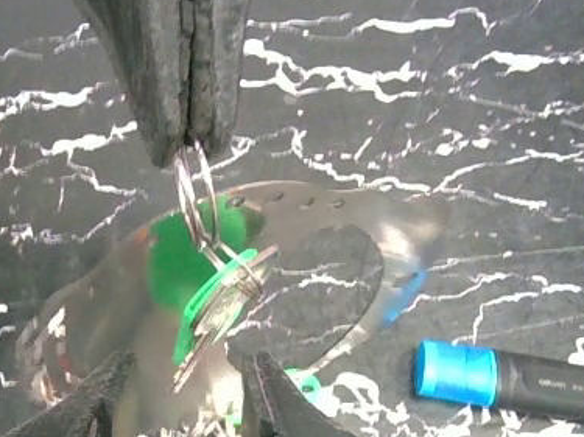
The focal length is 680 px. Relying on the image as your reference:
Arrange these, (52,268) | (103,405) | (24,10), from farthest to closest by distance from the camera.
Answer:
(24,10) → (52,268) → (103,405)

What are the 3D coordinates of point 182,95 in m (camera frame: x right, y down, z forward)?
(-0.018, -0.020, 0.112)

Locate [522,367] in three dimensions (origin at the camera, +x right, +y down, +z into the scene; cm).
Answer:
(10.2, 6.7, 30.7)

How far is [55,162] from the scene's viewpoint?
0.36m

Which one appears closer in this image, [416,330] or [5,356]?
[5,356]

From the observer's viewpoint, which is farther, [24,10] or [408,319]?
[24,10]

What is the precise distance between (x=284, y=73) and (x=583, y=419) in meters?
0.24

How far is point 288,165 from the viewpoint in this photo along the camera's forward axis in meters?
0.37

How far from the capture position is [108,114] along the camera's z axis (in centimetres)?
37.7

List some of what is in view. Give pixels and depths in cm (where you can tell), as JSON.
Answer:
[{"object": "blue cap", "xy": [457, 372], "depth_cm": 30.3}, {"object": "pale flat keyring", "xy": [221, 313]}]

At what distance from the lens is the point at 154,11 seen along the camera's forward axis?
0.10 m

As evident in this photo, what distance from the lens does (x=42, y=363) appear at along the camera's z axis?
0.30 metres

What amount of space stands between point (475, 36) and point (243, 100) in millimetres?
149

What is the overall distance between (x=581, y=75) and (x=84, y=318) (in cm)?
31.6

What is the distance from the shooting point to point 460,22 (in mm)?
436

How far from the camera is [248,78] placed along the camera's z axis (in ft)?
1.31

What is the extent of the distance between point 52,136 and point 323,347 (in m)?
0.19

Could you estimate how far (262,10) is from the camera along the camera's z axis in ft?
1.40
